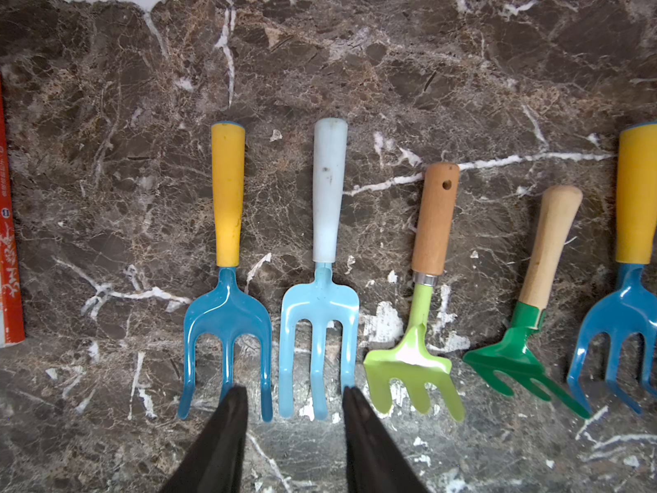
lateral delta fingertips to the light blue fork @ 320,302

right by 0.021 m

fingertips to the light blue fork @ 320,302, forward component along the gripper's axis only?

0.116 m

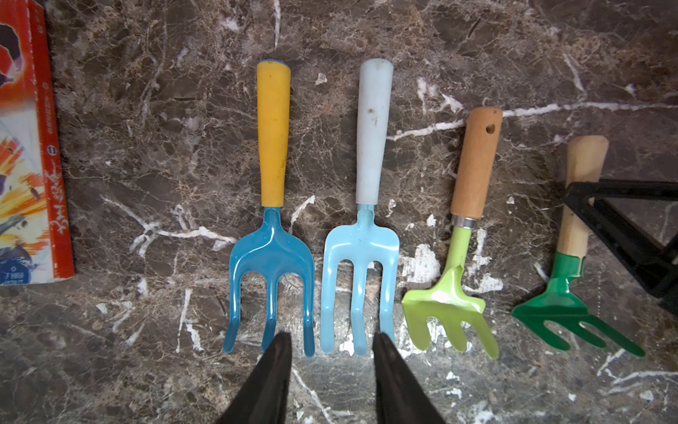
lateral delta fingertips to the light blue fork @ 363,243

right by 0.027 m

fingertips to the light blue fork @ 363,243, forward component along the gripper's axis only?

0.102 m

